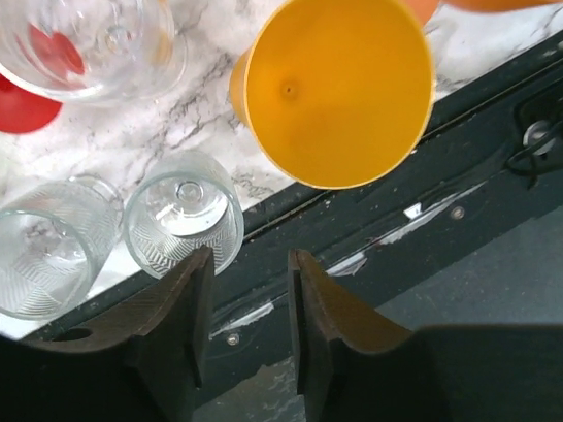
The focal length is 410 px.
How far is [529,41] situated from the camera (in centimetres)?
34.9

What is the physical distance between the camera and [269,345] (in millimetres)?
388

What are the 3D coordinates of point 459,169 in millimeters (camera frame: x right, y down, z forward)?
(162, -38, 372)

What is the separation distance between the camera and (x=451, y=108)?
1.167 ft

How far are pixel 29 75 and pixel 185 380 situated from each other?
115 millimetres

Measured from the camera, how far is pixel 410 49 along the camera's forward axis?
0.175 metres

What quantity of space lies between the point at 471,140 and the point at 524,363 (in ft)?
1.229

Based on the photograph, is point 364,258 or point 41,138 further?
point 364,258

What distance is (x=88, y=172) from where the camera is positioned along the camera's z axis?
0.317 metres

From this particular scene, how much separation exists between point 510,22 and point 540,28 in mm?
29

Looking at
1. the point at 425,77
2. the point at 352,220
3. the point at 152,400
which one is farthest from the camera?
the point at 352,220

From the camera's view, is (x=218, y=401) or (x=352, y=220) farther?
(x=218, y=401)

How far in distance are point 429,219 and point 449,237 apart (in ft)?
0.096

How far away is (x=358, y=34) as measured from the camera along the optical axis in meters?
0.186

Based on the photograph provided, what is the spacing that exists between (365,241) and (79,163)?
0.254 m

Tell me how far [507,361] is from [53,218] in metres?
0.227

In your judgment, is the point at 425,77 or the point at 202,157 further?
the point at 202,157

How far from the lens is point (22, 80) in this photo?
0.443ft

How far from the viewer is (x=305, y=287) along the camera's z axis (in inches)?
4.23

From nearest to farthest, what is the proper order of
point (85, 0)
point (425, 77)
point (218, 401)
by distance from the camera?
point (85, 0) < point (425, 77) < point (218, 401)

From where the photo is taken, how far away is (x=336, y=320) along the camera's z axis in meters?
0.083

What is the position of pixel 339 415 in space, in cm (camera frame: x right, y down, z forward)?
(0.9, 3.2, 6.4)

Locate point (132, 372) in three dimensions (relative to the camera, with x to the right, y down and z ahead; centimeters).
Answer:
(-2.4, 2.6, 6.4)
